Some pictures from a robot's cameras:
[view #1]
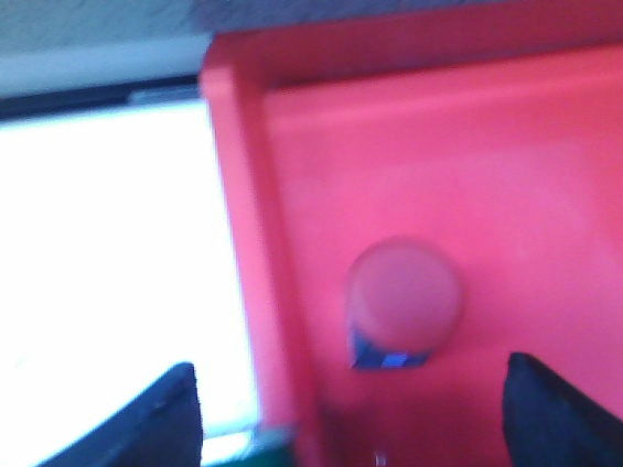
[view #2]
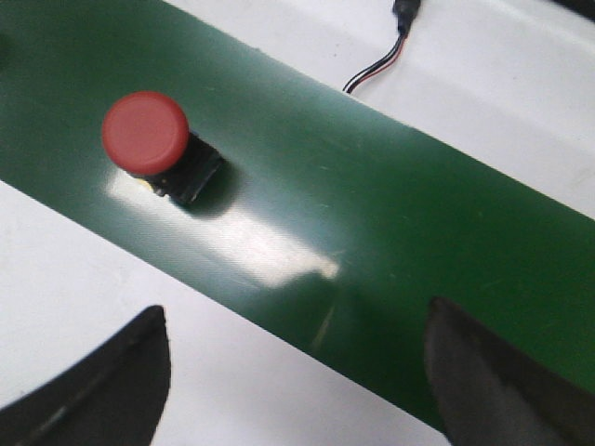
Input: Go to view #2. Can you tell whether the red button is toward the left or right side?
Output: Left
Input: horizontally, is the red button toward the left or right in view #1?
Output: Right
